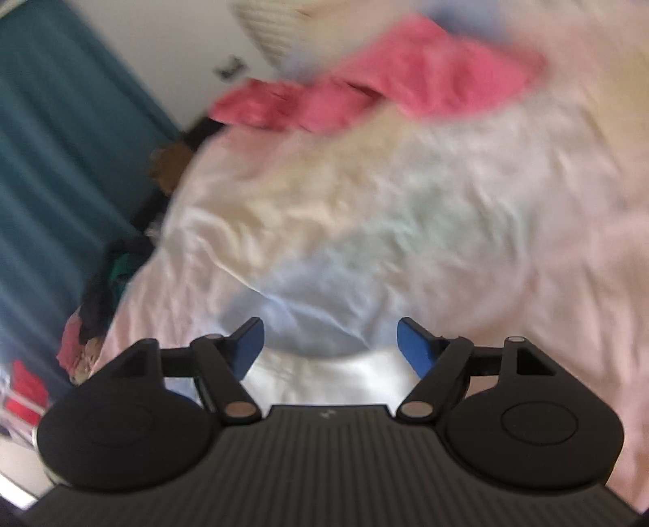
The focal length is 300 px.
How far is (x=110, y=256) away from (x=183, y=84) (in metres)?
1.053

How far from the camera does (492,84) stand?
304 millimetres

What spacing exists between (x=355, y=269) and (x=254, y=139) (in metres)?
0.477

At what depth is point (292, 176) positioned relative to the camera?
1.623ft

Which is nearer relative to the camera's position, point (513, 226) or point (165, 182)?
point (513, 226)

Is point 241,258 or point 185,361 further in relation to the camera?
point 241,258

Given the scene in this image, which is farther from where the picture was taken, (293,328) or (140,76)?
(140,76)

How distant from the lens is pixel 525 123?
26.8cm

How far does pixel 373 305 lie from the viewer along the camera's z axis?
26.7 cm

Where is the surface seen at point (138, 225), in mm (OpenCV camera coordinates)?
(-1082, -156, 1460)

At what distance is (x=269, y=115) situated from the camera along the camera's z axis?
0.666 meters

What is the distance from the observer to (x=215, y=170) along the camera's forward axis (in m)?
0.618

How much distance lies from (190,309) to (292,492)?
1.473ft

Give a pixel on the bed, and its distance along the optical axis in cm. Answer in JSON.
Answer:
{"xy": [527, 227], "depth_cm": 21.7}

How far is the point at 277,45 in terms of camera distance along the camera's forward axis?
0.950m

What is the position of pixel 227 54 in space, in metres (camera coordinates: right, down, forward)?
(-0.492, -0.962, 1.163)

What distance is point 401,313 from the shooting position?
24.5 centimetres

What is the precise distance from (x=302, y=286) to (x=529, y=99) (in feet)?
1.203
